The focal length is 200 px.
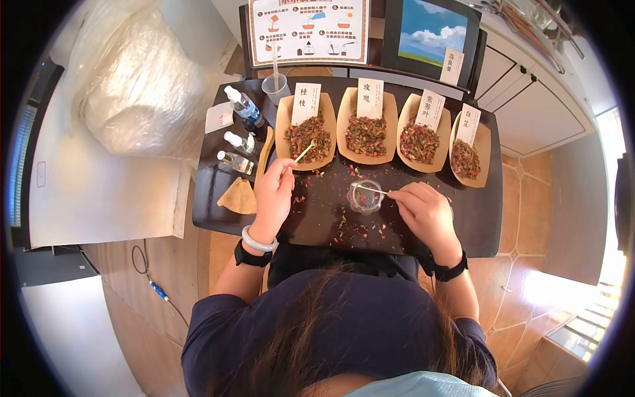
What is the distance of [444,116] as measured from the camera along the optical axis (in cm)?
36.7

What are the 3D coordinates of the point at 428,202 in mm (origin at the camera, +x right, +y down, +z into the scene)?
(151, -3, 261)

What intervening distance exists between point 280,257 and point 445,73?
62.4 cm

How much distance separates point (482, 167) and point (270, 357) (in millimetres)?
534

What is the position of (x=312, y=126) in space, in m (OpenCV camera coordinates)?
(-0.019, -0.166, 0.409)

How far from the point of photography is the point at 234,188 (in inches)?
16.50

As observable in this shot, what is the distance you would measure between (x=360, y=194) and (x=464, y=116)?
319 millimetres

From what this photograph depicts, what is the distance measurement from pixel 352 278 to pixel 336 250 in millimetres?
156

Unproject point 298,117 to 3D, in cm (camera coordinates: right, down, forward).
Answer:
(-5.1, -19.2, 41.4)

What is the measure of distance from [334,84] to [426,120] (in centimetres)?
23.0

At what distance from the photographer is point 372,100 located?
38.8 cm

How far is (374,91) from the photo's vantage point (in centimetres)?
37.9

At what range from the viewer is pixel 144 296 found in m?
1.078

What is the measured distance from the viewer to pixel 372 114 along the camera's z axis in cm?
40.1

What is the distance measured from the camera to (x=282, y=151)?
1.323ft

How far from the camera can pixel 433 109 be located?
14.57 inches

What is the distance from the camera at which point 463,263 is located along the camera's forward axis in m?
0.270

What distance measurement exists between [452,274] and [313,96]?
1.430 ft
